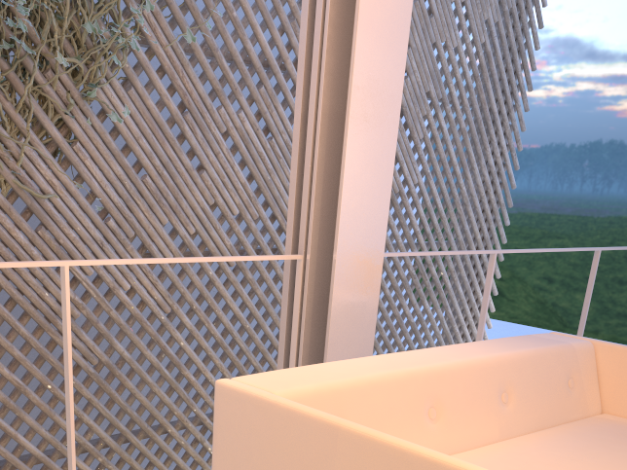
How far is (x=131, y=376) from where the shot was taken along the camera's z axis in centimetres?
341

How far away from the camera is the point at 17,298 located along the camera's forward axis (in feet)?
9.55

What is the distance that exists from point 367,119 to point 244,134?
2019 mm

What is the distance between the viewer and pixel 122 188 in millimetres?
3253

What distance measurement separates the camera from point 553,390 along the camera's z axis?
5.47 ft

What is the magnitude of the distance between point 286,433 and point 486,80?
4388 mm

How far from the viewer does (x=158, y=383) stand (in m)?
3.53

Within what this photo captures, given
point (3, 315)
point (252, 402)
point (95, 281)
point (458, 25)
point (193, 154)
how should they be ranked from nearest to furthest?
point (252, 402) < point (3, 315) < point (95, 281) < point (193, 154) < point (458, 25)

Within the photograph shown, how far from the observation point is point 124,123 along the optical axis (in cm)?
326

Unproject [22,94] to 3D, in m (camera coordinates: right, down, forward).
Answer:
(-0.97, -0.45, 2.92)

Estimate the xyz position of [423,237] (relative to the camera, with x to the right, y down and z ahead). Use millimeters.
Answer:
(629, 34, 4948)

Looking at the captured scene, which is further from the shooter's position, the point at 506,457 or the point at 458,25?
the point at 458,25

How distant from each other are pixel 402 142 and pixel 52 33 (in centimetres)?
213

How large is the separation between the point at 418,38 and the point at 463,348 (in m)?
3.26

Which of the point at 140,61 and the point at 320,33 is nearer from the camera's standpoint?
the point at 320,33

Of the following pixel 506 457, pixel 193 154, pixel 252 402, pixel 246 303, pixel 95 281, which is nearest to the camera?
pixel 252 402

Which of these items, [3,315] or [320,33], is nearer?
[320,33]

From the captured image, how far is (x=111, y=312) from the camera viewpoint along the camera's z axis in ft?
10.6

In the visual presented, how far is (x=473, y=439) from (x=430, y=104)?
3.65 metres

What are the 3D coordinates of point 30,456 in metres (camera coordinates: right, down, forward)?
(-1.12, 0.83, 3.05)

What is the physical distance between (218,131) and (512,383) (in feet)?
7.55

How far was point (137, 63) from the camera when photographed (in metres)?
3.38

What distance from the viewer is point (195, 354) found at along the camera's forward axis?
361cm
